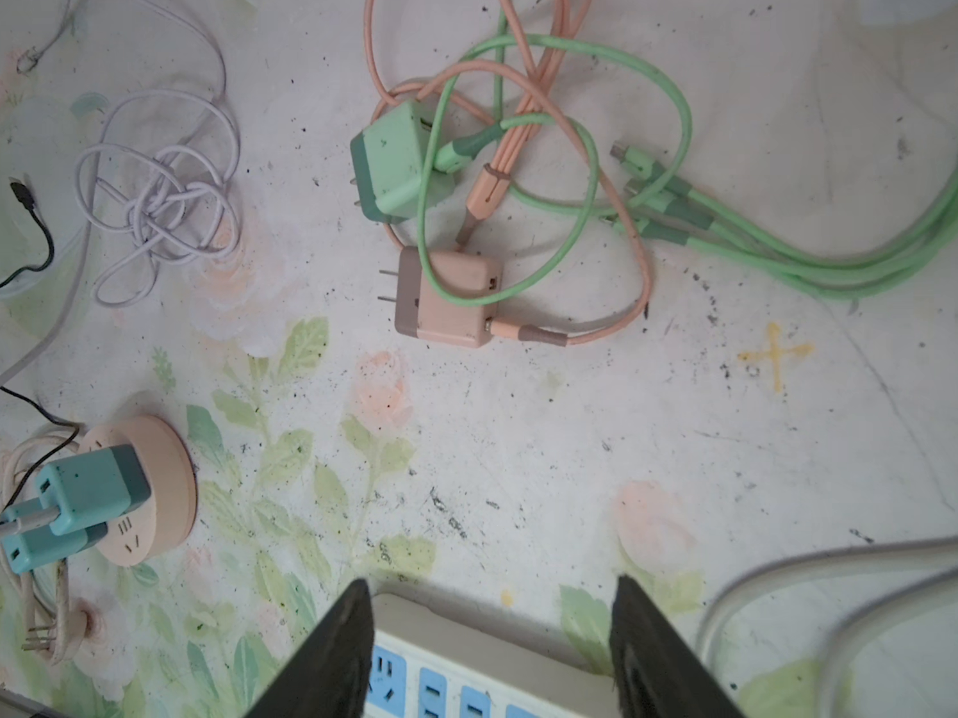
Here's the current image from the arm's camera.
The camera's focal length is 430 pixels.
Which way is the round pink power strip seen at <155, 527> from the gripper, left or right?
left

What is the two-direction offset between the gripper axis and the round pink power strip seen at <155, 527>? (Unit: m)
0.239 left and 0.150 down

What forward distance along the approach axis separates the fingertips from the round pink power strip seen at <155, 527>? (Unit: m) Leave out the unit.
0.154

